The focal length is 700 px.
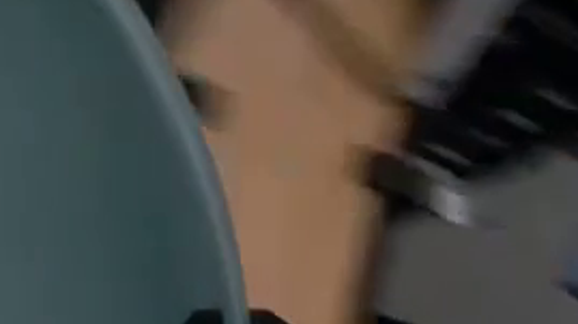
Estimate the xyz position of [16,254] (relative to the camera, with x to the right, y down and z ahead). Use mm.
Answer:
(-50, 17, 121)

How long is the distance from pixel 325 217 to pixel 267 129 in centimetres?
7.4

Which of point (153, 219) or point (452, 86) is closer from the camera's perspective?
point (153, 219)

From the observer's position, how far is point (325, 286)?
1.545 feet

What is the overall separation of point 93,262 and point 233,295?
3.1cm

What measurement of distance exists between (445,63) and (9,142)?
521mm

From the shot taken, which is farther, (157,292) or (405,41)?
(405,41)

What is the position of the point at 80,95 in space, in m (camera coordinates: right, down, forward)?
(-0.033, -0.011, 0.109)

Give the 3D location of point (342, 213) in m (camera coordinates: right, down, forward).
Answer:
(0.036, 0.037, 0.502)

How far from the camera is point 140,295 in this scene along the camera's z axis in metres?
0.117

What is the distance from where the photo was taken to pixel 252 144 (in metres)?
0.485

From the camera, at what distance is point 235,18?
1.709 feet

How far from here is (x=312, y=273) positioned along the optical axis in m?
0.470

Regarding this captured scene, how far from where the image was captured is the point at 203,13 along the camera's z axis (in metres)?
0.508

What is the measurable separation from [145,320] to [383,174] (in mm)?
424

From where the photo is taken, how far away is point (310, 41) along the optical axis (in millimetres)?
549

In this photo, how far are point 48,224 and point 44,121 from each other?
0.74 inches

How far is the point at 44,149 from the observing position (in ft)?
0.376

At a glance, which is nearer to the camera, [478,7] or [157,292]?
[157,292]

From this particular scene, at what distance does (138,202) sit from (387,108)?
0.463 meters

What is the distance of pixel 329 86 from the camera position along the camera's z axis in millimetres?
541
